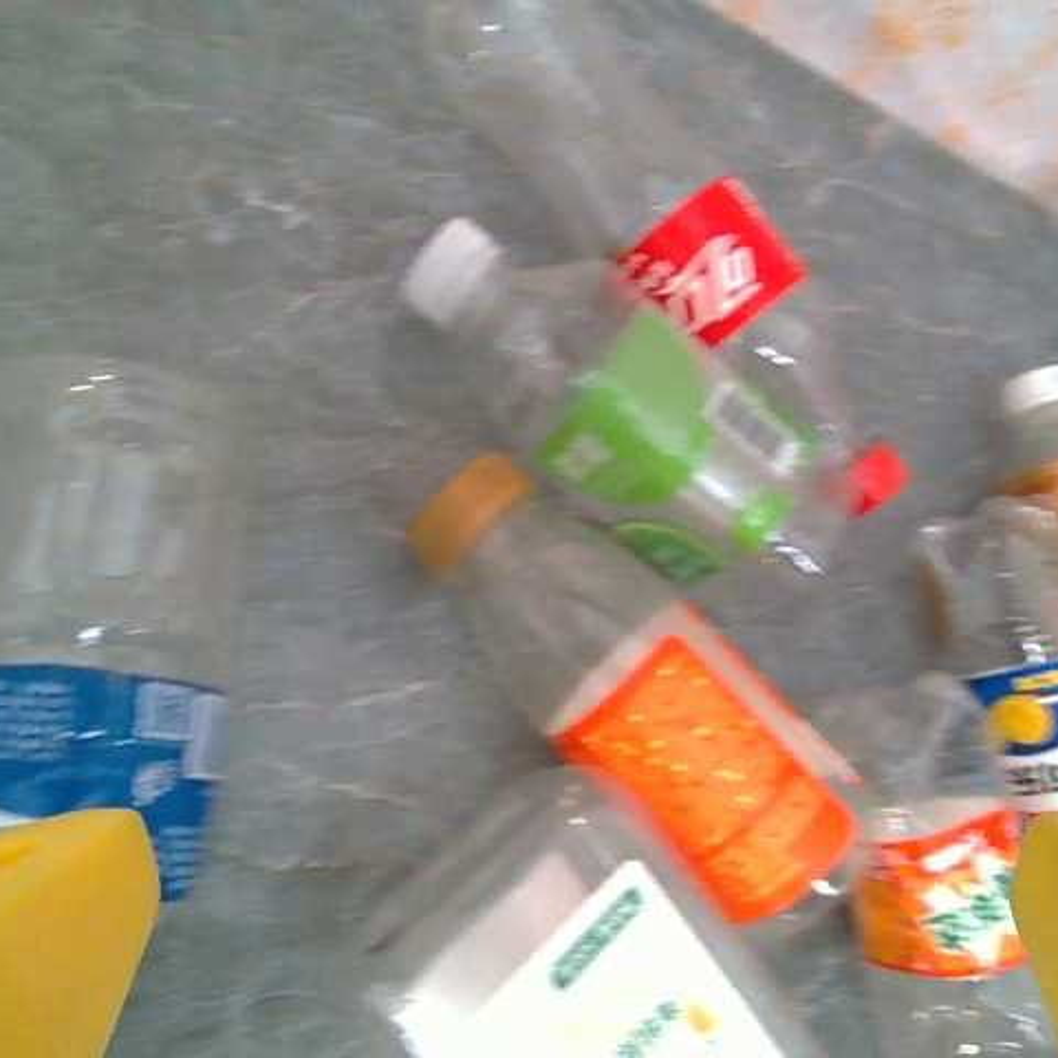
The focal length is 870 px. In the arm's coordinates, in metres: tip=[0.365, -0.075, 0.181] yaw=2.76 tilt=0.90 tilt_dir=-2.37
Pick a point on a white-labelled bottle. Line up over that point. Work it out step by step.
White-labelled bottle: pixel (605, 970)
Going straight down, the gripper lands at: (309, 849)
Error right in the picture ≈ 0.063 m
Error up in the picture ≈ -0.028 m
Picture right, in the arm's axes = (cos(yaw), sin(yaw)) = (cos(2.76), sin(2.76)) = (-0.928, 0.372)
Picture up, in the arm's axes = (-sin(yaw), cos(yaw)) = (-0.372, -0.928)
Move = error right * picture right + error up * picture up = 0.063 * (-0.928, 0.372) + (-0.028) * (-0.372, -0.928) = (-0.048, 0.049) m
Goal = tip + move = (0.365, -0.075) + (-0.048, 0.049) = (0.317, -0.026) m
Distance to move = sqrt((-0.048)^2 + 0.049^2) = 0.069 m
Lined up already (within 0.02 m)? 0.069 >= 0.02, so no
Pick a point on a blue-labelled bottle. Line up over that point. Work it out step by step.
Blue-labelled bottle: pixel (54, 750)
Going straight down, the gripper lands at: (309, 849)
Error right in the picture ≈ -0.061 m
Error up in the picture ≈ 0.019 m
Picture right, in the arm's axes = (cos(yaw), sin(yaw)) = (cos(2.76), sin(2.76)) = (-0.928, 0.372)
Picture up, in the arm's axes = (-sin(yaw), cos(yaw)) = (-0.372, -0.928)
Move = error right * picture right + error up * picture up = -0.061 * (-0.928, 0.372) + 0.019 * (-0.372, -0.928) = (0.050, -0.040) m
Goal = tip + move = (0.365, -0.075) + (0.050, -0.040) = (0.415, -0.115) m
Distance to move = sqrt(0.050^2 + (-0.040)^2) = 0.064 m
Lined up already (within 0.02 m)? 0.064 >= 0.02, so no
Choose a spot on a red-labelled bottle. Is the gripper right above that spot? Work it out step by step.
Red-labelled bottle: pixel (710, 261)
Going straight down, the gripper lands at: (309, 849)
Error right in the picture ≈ 0.102 m
Error up in the picture ≈ 0.184 m
Picture right, in the arm's axes = (cos(yaw), sin(yaw)) = (cos(2.76), sin(2.76)) = (-0.928, 0.372)
Picture up, in the arm's axes = (-sin(yaw), cos(yaw)) = (-0.372, -0.928)
Move = error right * picture right + error up * picture up = 0.102 * (-0.928, 0.372) + 0.184 * (-0.372, -0.928) = (-0.163, -0.133) m
Goal = tip + move = (0.365, -0.075) + (-0.163, -0.133) = (0.202, -0.208) m
Distance to move = sqrt((-0.163)^2 + (-0.133)^2) = 0.210 m
Lined up (within 0.02 m)? 0.210 >= 0.02, so no
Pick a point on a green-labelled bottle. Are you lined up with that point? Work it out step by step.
Green-labelled bottle: pixel (649, 441)
Going straight down, the gripper lands at: (309, 849)
Error right in the picture ≈ 0.078 m
Error up in the picture ≈ 0.114 m
Picture right, in the arm's axes = (cos(yaw), sin(yaw)) = (cos(2.76), sin(2.76)) = (-0.928, 0.372)
Picture up, in the arm's axes = (-sin(yaw), cos(yaw)) = (-0.372, -0.928)
Move = error right * picture right + error up * picture up = 0.078 * (-0.928, 0.372) + 0.114 * (-0.372, -0.928) = (-0.115, -0.077) m
Goal = tip + move = (0.365, -0.075) + (-0.115, -0.077) = (0.250, -0.152) m
Distance to move = sqrt((-0.115)^2 + (-0.077)^2) = 0.138 m
Lined up (within 0.02 m)? 0.138 >= 0.02, so no
